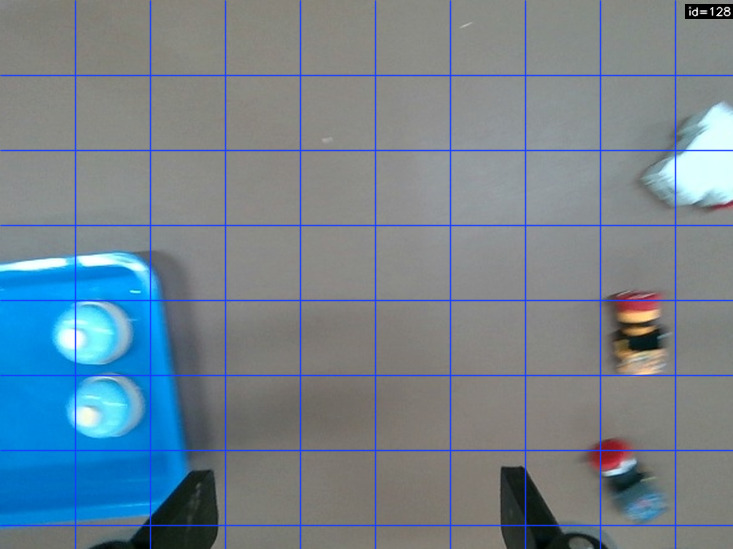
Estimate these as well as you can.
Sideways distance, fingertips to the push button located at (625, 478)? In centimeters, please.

Right: 24.2 cm

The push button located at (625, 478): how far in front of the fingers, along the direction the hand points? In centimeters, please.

28.6 cm

